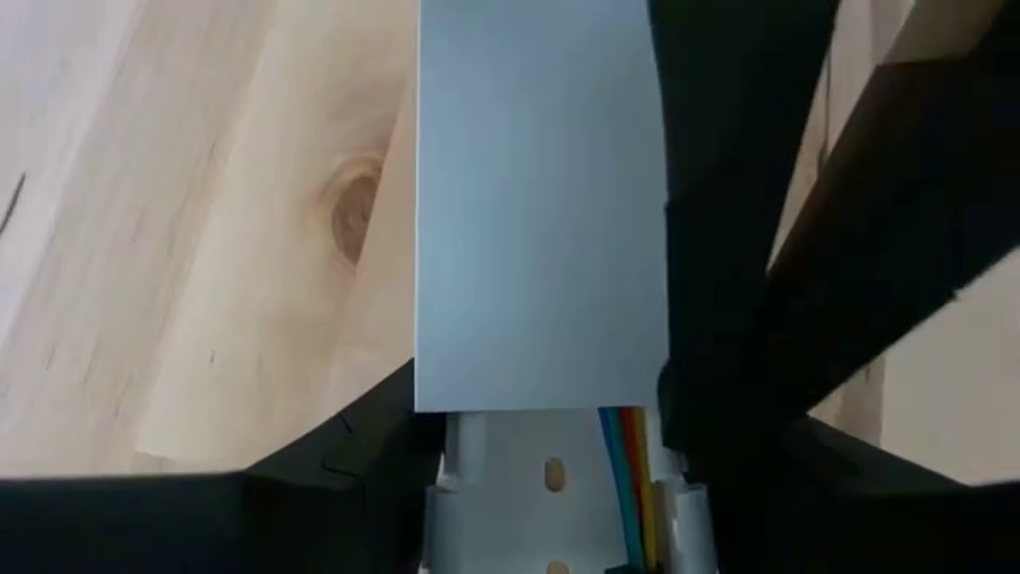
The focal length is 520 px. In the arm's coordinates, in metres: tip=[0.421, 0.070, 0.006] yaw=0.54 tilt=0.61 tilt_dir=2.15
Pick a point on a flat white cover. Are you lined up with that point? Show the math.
Flat white cover: pixel (542, 209)
Spot straight below the gripper: (562, 381)
Gap right in the image ~ -0.004 m
Gap up in the image ~ 0.025 m
Image right, in the arm's axes = (cos(yaw), sin(yaw)) = (cos(0.54), sin(0.54)) = (0.858, 0.514)
Image up, in the arm's axes = (-sin(yaw), cos(yaw)) = (-0.514, 0.858)
Move = gap right * image right + gap up * image up = -0.004 * (0.858, 0.514) + 0.025 * (-0.514, 0.858) = (-0.016, 0.019) m
Goal = tip + move = (0.421, 0.070) + (-0.016, 0.019) = (0.405, 0.089) m
Distance to move = sqrt((-0.016)**2 + 0.019**2) = 0.025 m
Lined up (within 0.02 m)? 0.025 >= 0.02, so no
